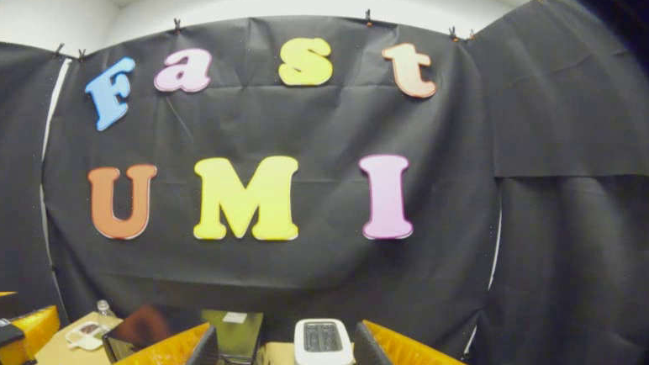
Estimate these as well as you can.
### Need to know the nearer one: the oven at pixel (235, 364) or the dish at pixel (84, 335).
oven

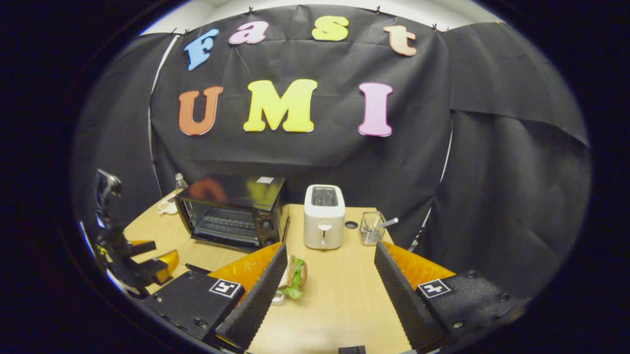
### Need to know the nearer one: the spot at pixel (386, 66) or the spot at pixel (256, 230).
spot at pixel (256, 230)

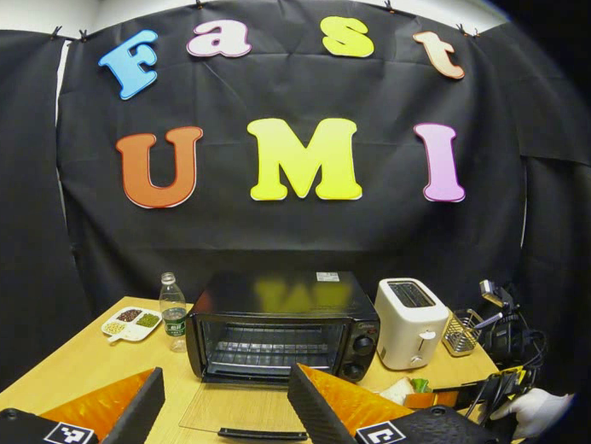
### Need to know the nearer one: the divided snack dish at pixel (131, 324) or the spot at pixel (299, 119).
divided snack dish at pixel (131, 324)

